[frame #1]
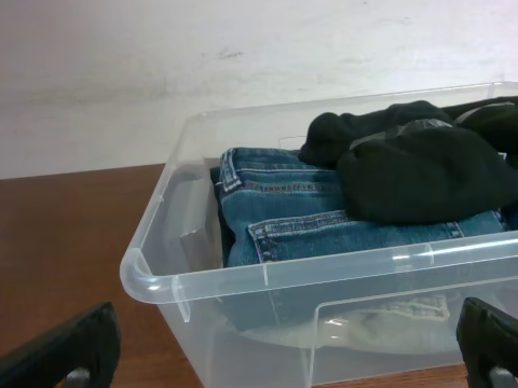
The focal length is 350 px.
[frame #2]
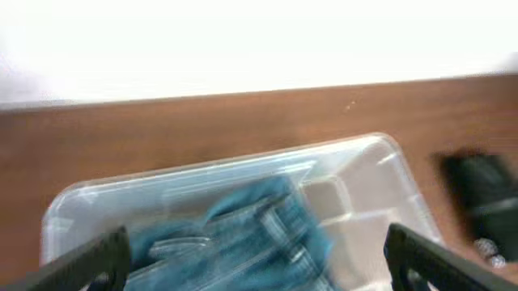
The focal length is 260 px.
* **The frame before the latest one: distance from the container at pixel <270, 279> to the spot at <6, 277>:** 374 millimetres
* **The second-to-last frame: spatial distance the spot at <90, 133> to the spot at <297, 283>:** 562 millimetres
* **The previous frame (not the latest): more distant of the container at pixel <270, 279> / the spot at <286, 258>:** the spot at <286, 258>
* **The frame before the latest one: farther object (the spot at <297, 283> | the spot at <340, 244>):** the spot at <340, 244>
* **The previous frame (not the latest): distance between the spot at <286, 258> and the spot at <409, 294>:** 77 millimetres
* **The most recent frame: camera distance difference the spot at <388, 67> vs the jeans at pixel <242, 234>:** 241 millimetres
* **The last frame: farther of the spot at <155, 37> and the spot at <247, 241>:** the spot at <155, 37>
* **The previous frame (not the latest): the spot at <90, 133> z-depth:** 622 millimetres
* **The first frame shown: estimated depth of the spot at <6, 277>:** 411 millimetres
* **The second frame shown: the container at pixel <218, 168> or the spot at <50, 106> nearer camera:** the container at pixel <218, 168>
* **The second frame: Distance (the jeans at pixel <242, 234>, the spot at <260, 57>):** 275 millimetres
